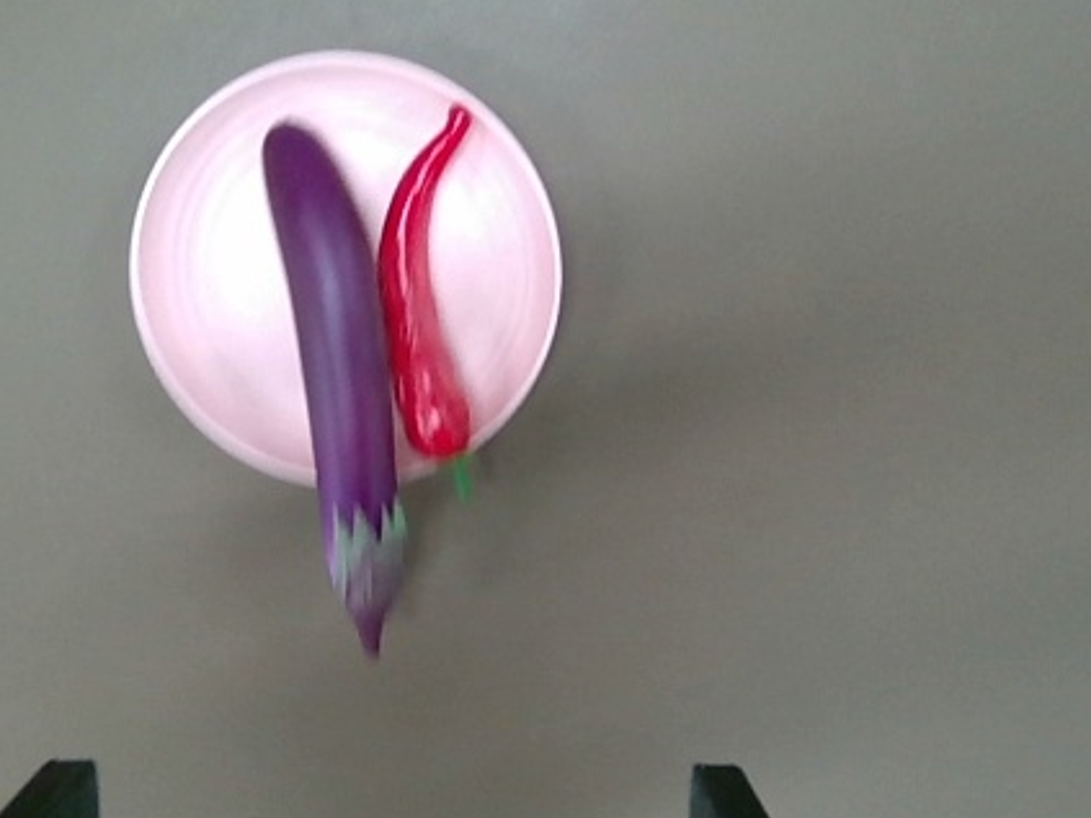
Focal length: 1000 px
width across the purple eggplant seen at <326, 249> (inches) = 1.5
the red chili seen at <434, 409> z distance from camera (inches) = 18.3
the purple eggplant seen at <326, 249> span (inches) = 9.1
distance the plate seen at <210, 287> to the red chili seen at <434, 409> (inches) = 4.8
